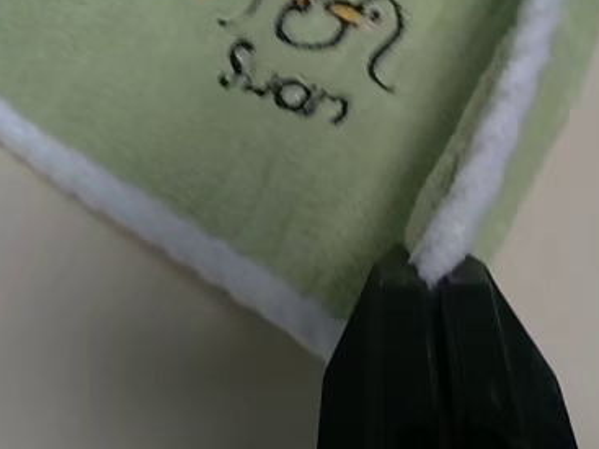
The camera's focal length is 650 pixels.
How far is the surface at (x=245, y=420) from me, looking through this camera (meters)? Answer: 0.161 m
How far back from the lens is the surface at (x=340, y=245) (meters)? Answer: 0.138 m
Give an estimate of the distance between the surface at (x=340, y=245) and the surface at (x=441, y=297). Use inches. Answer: 1.8 in
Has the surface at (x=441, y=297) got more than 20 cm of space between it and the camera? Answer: no
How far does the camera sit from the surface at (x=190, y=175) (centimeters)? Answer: 14.7 cm
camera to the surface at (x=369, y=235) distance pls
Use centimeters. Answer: 13.8 cm
